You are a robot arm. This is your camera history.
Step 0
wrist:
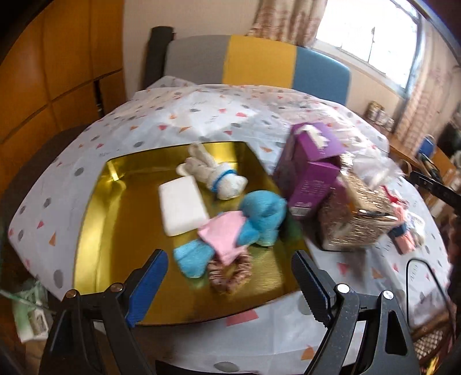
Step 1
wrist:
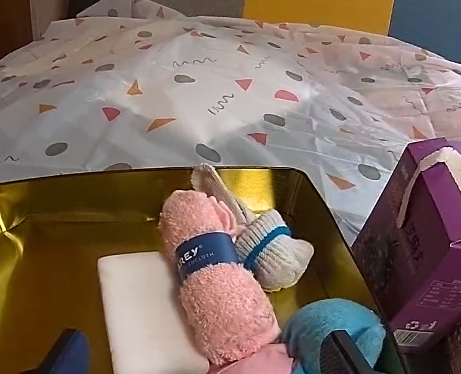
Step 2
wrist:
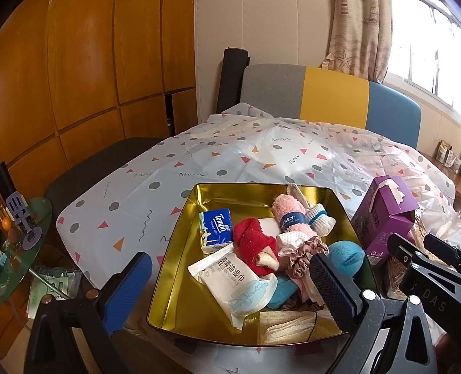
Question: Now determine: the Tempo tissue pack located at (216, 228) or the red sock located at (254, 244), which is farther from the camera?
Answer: The Tempo tissue pack.

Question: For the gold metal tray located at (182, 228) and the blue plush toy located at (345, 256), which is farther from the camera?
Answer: The gold metal tray.

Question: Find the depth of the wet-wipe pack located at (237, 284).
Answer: 203 mm.

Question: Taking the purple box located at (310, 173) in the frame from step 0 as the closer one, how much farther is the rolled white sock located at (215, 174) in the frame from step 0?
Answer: 61 mm.

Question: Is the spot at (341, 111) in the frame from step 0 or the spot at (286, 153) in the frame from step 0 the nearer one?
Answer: The spot at (286, 153) in the frame from step 0.

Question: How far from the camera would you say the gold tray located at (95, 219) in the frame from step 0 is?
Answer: 214 mm.

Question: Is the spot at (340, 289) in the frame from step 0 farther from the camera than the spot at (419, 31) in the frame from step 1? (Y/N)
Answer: N.

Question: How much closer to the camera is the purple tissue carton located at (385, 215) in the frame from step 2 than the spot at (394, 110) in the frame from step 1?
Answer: 460 mm.

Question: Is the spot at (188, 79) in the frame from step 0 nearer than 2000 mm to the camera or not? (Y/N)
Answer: Y.

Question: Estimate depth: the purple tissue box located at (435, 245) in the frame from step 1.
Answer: 198 mm.

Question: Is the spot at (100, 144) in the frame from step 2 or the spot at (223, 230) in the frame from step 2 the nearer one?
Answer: The spot at (223, 230) in the frame from step 2.

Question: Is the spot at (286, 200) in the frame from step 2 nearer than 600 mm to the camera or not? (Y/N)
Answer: Y.

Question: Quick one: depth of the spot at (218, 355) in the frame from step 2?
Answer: 157 mm.

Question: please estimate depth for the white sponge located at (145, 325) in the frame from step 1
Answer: 219 mm.

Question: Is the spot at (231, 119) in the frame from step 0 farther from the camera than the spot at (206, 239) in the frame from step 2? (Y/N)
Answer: Y.

